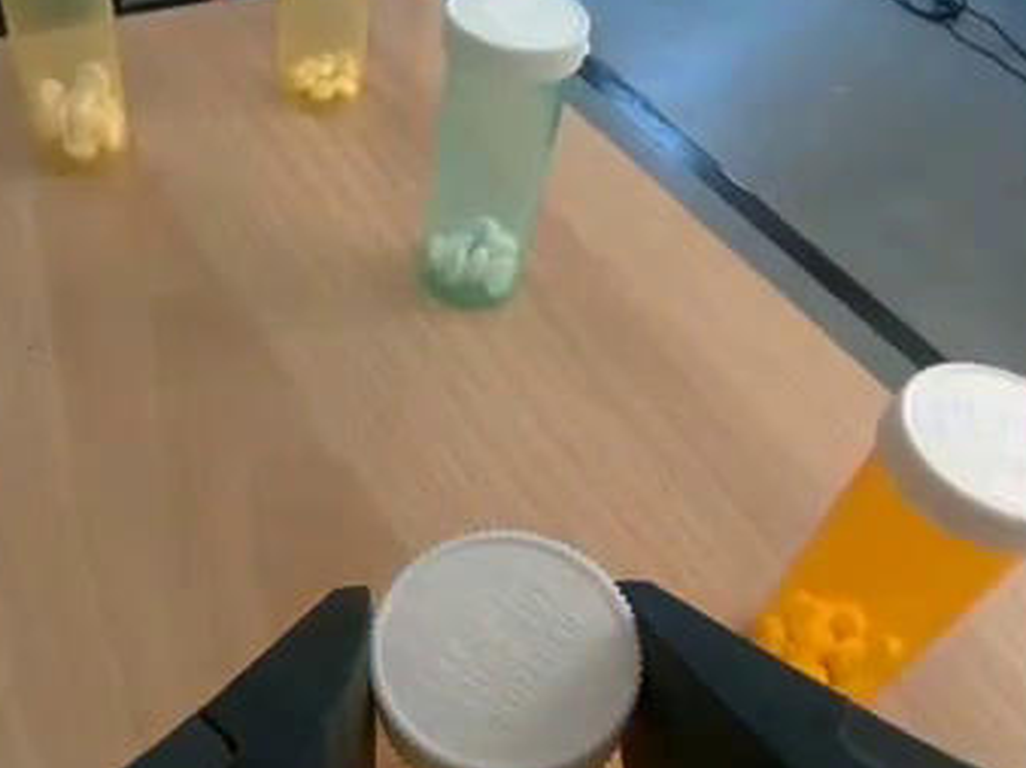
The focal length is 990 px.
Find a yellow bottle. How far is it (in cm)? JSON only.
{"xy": [77, 80], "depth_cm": 22.3}
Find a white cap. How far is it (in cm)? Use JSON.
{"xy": [502, 626], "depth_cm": 9.6}
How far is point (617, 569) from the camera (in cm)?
18.0
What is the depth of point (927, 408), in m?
0.125
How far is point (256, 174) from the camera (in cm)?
24.2
